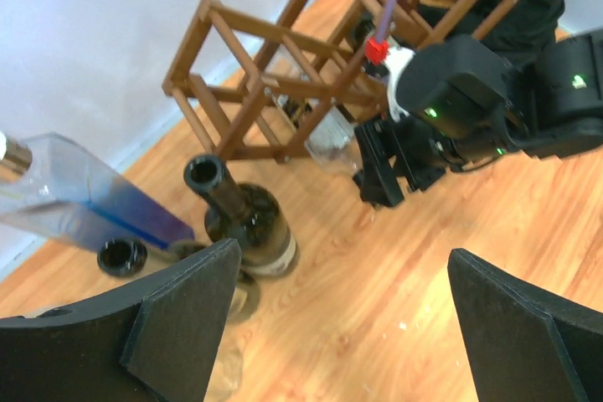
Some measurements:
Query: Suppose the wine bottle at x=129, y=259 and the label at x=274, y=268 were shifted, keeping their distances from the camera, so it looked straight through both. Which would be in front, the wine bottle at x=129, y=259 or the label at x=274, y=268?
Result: the wine bottle
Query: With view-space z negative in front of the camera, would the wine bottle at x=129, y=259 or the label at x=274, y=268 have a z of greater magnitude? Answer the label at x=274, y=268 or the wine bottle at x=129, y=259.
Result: the label
